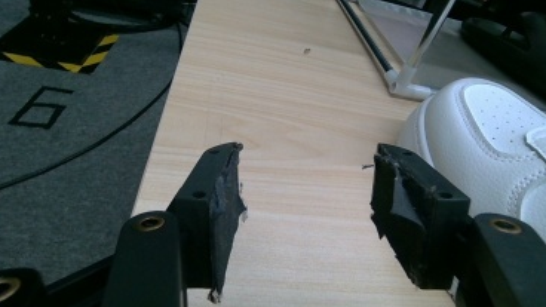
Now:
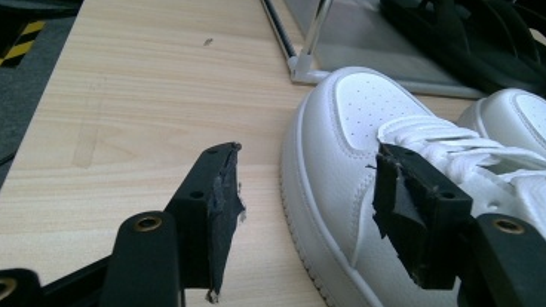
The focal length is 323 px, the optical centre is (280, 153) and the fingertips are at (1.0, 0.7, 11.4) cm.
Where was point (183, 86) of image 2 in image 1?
[291, 88]
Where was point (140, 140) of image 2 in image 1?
[260, 131]
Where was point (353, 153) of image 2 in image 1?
[500, 156]
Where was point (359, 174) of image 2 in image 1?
[512, 176]
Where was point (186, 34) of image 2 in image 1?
[286, 43]
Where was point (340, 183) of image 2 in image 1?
[488, 184]
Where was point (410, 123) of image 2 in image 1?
out of view
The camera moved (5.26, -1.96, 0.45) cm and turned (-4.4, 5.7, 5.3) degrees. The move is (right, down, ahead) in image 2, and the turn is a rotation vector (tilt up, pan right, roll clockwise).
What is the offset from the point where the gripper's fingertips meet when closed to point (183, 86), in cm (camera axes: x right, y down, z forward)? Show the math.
In image 1: (291, 88)
Lens distortion: small
With the camera's turn undone = (291, 88) rotated by (4.4, -5.7, -5.3) degrees = (251, 62)
Parallax in x = 251 - 183 = 68 px
Pixels from centre = 251 - 280 = -29 px
Depth = (focal length · move right - pixels from centre · move ahead) / parallax = (323 · 5.26 - (-29) · 0.45) / 68 = (1698.98 - (-13.05)) / 68 = 1712.03 / 68 = 25.2 cm
Right of the camera = (x - centre x) · depth / focal length = (183 - 280) · 25.2 / 323 = -7.6 cm
Down from the camera = (y - centre y) · depth / focal length = (86 - 153) · 25.2 / 323 = -5.2 cm
Offset = (right, down, depth) - fingertips = (-7.6, -5.2, 25.2) - (1.0, 0.7, 11.4) = (-8.6, -5.9, 13.8) cm
Between the fingers? no
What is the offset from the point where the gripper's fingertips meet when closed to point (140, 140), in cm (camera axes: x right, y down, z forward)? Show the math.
In image 1: (260, 131)
Lens distortion: small
With the camera's turn undone = (260, 131) rotated by (4.4, -5.7, -5.3) degrees = (224, 109)
Parallax in x = 224 - 140 = 84 px
Pixels from centre = 224 - 280 = -56 px
Depth = (focal length · move right - pixels from centre · move ahead) / parallax = (323 · 5.26 - (-56) · 0.45) / 84 = (1698.98 - (-25.2)) / 84 = 1724.18 / 84 = 20.5 cm
Right of the camera = (x - centre x) · depth / focal length = (140 - 280) · 20.5 / 323 = -8.9 cm
Down from the camera = (y - centre y) · depth / focal length = (140 - 153) · 20.5 / 323 = -0.8 cm
Offset = (right, down, depth) - fingertips = (-8.9, -0.8, 20.5) - (1.0, 0.7, 11.4) = (-9.9, -1.5, 9.1) cm
Between the fingers? no
